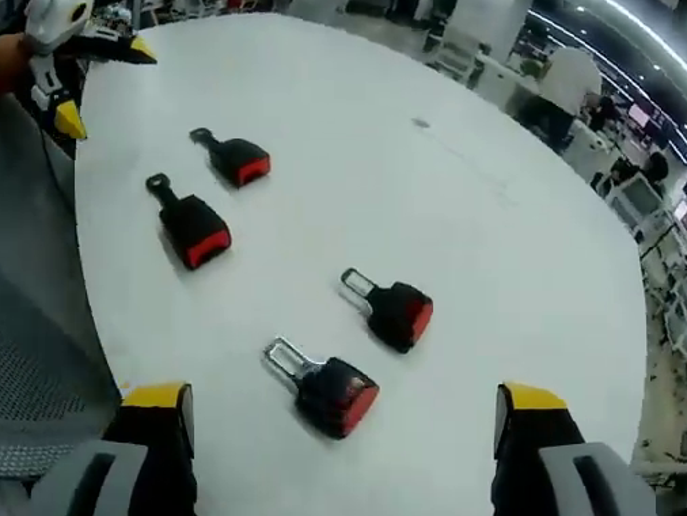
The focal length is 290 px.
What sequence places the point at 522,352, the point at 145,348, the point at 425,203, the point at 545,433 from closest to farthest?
the point at 545,433 → the point at 145,348 → the point at 522,352 → the point at 425,203

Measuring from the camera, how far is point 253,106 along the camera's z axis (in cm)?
56.0

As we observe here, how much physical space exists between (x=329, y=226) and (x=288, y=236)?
0.06 m

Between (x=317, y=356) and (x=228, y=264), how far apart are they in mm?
141

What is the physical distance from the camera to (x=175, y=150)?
17.10 inches

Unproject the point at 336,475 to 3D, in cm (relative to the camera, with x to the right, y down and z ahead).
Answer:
(-0.4, 16.1, 16.9)

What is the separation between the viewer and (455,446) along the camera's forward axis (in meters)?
0.19

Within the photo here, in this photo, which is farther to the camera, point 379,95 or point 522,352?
point 379,95

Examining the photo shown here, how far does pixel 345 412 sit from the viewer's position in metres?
0.19

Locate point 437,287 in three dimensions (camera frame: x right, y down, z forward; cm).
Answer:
(10.8, 3.2, 31.5)

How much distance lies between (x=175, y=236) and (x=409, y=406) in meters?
0.29

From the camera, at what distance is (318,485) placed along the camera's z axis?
6.37 inches

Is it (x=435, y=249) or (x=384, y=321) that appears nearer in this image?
(x=384, y=321)

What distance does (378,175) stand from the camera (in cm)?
45.8

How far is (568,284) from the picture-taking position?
0.36 m

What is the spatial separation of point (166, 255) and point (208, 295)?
0.276ft

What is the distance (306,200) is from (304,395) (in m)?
0.26

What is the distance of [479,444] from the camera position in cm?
19.3

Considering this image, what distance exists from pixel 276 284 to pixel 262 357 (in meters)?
0.08

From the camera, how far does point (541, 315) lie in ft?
1.01

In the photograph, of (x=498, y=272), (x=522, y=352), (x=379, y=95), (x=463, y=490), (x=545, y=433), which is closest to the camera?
(x=545, y=433)

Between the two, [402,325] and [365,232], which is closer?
[402,325]

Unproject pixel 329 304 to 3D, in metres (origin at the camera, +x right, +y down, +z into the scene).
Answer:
(-0.014, 0.046, 0.279)
